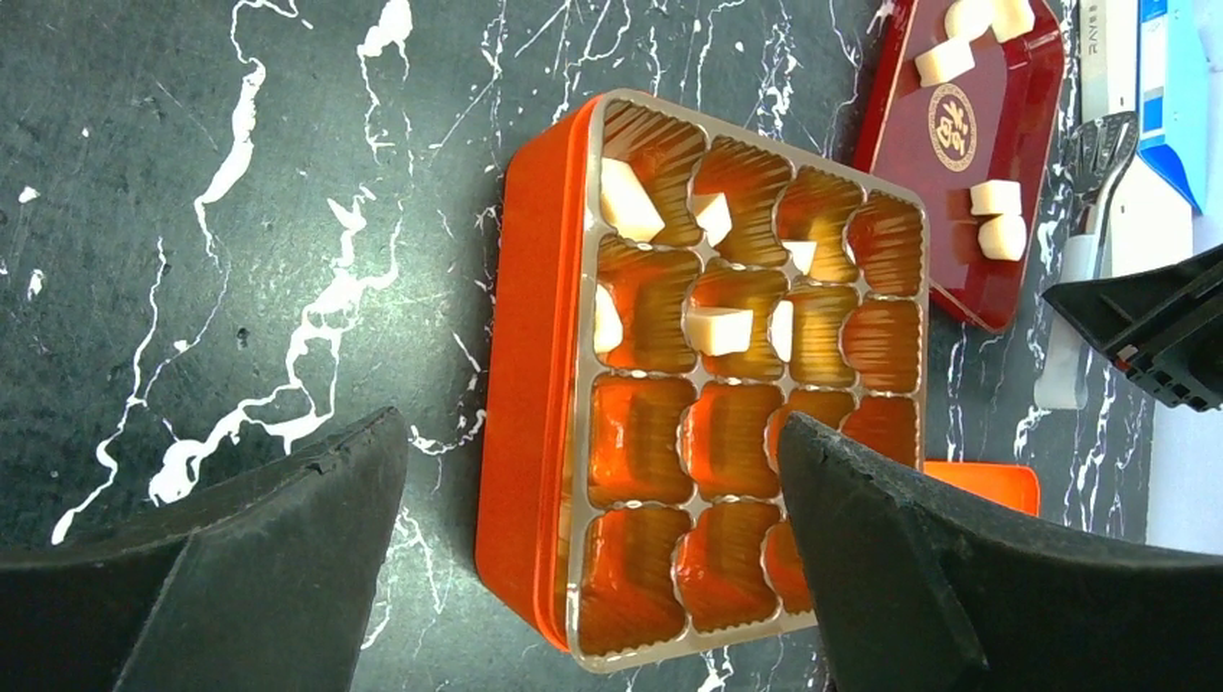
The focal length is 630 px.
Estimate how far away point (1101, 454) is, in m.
0.518
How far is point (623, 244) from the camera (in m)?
0.209
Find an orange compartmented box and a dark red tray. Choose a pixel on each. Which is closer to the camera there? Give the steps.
Orange compartmented box: pixel (630, 476), depth ≈ 23.2 cm
Dark red tray: pixel (902, 154), depth ≈ 36.8 cm
Compare the depths: 23.2 < 36.8
Closer: orange compartmented box
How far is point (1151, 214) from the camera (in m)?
0.536
